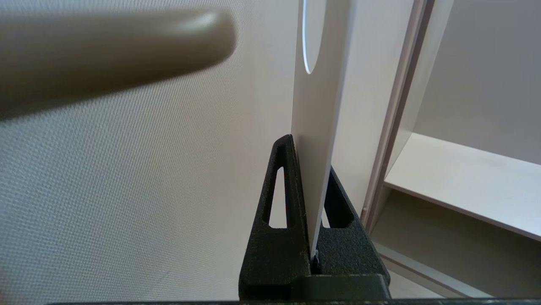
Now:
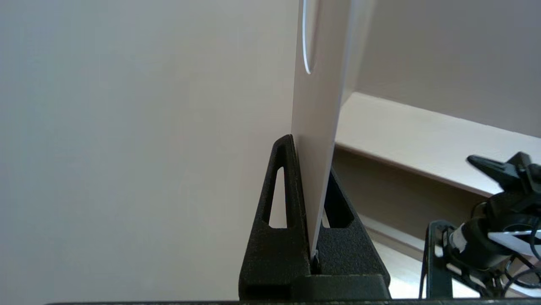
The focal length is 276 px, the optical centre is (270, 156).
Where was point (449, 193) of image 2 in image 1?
[529, 249]
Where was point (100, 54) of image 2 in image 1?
[266, 132]
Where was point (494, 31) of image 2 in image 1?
out of view
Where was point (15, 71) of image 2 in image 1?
[213, 161]
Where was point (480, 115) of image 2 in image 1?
out of view
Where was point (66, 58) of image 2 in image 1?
[246, 141]
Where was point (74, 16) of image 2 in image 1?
[259, 100]
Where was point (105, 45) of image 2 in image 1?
[271, 123]
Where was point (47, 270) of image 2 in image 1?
out of view
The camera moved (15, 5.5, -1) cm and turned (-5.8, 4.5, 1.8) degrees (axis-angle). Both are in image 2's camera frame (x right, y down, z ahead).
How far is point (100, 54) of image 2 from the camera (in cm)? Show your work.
Same point in image 1: (266, 132)
Lens distortion: small
Corrected for the turn = (266, 132) rotated by (5.8, -4.5, -1.8) degrees = (243, 104)
Parallax in x = 243 − 100 = 143 px
Pixels from centre = 243 − 270 = -27 px
Depth = (focal length × move right − pixels from centre × move ahead) ÷ parallax = (276 × 15 − (-27) × (-1)) ÷ 143 = (4140 − 27) ÷ 143 = 4113 ÷ 143 = 28.8 cm
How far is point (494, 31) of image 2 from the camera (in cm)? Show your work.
Same point in image 1: out of view, so can't triangulate
Estimated depth ≈ 88.5 cm
